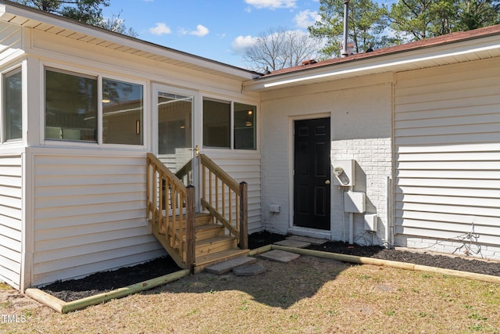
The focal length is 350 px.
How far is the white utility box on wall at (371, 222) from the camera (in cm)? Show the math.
Opposite edges: (370, 213), (370, 231)
True size: about 29.6 cm
Size in the image = 231 - 213 = 18 px
Depth = focal length * true size / size in the image = 350 * 29.6 / 18 = 575.6 cm
